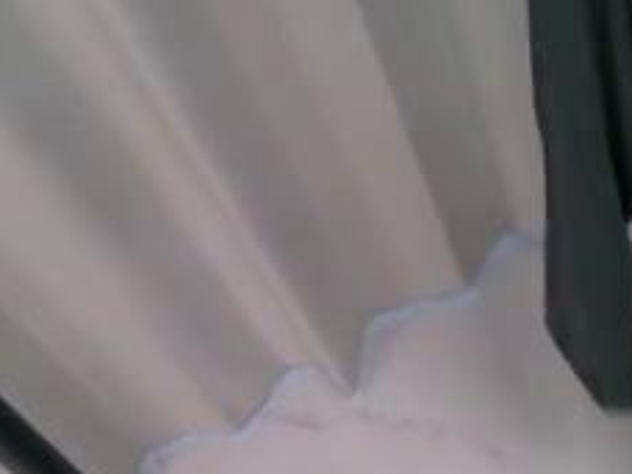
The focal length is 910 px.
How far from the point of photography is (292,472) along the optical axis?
128.6 centimetres

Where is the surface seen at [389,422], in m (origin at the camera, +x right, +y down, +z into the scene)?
(0.105, 0.268, 1.291)

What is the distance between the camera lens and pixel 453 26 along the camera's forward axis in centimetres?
112.5

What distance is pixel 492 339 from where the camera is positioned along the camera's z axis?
132.6cm

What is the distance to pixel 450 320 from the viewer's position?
1.366m

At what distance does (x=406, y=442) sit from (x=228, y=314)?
30.7 cm

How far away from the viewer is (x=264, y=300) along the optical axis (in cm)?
124.1

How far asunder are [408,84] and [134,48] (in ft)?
1.127

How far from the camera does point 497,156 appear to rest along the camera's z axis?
1.298 meters

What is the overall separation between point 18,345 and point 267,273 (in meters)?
0.335

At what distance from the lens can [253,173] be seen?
1.116 metres

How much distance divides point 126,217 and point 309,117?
25.5 centimetres

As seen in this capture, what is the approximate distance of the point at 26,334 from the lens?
1131 millimetres

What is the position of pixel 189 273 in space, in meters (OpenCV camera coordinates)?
(-0.167, 0.048, 1.184)

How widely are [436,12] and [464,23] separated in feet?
0.151

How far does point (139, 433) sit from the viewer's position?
4.383ft

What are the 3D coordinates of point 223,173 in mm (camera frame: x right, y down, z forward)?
(-111, -74, 1080)

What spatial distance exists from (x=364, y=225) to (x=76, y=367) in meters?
0.441
